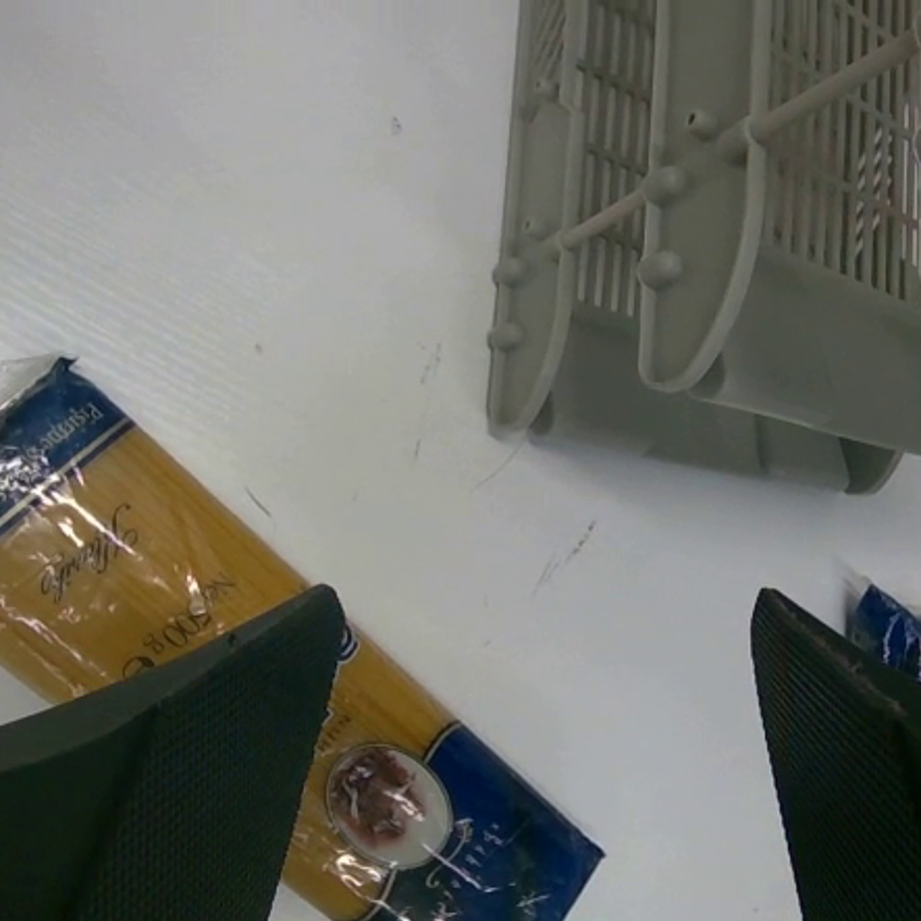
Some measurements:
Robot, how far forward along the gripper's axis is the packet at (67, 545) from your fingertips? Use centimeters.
6.6

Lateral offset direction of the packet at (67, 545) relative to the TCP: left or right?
left

